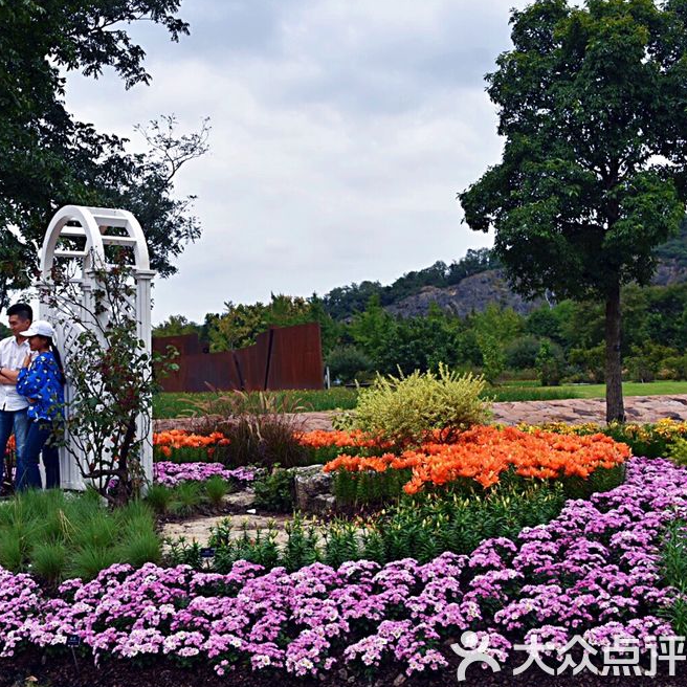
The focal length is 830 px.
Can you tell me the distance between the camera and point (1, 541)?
4.48 m

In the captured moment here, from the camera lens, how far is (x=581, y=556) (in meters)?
3.96

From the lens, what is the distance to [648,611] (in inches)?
146

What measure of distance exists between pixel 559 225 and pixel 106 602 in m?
10.2

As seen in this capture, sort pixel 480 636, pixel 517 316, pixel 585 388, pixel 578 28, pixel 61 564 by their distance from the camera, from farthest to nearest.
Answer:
pixel 517 316 → pixel 585 388 → pixel 578 28 → pixel 61 564 → pixel 480 636

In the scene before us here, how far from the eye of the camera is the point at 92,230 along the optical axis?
599cm

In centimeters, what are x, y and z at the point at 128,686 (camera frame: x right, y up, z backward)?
(-88, -141, -342)

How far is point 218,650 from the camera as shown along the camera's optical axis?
11.1ft

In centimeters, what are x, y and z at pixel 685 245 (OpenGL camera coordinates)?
(2693, 771, -6546)

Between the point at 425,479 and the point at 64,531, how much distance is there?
209cm

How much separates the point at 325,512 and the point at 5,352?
2.73 meters

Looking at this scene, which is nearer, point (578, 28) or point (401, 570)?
point (401, 570)

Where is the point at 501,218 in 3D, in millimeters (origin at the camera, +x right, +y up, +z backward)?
(2361, 1874, -12460)

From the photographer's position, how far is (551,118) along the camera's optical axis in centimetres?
1225

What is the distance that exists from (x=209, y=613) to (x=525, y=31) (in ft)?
37.6

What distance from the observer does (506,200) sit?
12.4 meters

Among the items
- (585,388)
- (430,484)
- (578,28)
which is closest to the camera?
(430,484)

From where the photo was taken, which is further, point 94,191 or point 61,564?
point 94,191

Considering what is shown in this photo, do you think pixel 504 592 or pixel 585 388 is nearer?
pixel 504 592

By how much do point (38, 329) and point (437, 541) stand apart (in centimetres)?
340

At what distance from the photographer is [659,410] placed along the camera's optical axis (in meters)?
13.0

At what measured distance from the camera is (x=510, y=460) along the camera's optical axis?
5.32 meters

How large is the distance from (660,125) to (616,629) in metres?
10.4
